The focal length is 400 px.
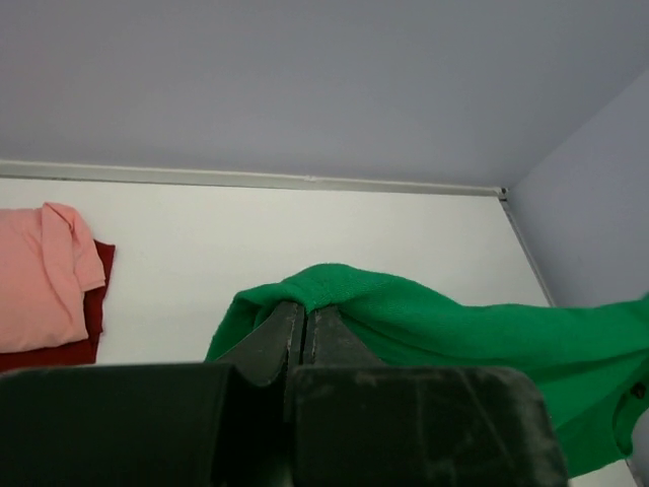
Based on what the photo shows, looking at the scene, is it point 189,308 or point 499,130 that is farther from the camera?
point 499,130

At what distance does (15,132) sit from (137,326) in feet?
1.189

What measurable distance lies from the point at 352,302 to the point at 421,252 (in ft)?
2.347

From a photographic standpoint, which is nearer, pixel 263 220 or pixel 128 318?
pixel 128 318

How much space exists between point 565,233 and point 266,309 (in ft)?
3.129

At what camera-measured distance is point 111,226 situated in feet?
2.107

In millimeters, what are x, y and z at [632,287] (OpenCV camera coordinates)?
(598, 75, 770)

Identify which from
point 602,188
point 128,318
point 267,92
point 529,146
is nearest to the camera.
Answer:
point 128,318

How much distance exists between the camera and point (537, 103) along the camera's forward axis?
776 millimetres

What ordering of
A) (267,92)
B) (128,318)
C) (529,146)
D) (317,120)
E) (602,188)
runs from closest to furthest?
(128,318), (267,92), (317,120), (602,188), (529,146)

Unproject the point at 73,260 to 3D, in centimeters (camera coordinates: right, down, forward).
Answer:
(-35.7, 1.5, 55.2)

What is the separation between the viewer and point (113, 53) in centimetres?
53.4

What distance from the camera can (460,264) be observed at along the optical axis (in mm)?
842

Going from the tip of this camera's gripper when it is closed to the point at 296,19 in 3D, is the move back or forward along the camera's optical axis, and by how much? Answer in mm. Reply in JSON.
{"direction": "forward", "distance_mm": 393}

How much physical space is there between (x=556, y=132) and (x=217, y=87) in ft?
2.369

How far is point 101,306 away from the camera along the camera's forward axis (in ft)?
1.871

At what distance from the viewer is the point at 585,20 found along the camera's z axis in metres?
0.630

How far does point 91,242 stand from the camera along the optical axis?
585 mm

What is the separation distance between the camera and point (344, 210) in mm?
816

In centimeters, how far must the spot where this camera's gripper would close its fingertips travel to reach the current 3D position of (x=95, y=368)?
11.6

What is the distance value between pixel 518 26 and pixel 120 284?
2.413ft

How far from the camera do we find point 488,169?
945 millimetres

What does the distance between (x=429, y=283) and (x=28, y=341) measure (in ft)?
2.131

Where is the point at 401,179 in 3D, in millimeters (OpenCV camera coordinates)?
(169, -161, 911)

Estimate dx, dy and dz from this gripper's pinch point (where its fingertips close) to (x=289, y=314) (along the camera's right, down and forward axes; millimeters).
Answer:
(-5, 2, -37)

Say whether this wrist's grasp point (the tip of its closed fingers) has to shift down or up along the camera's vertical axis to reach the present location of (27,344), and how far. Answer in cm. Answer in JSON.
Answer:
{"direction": "down", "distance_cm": 10.3}

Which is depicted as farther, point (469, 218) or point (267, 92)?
point (469, 218)
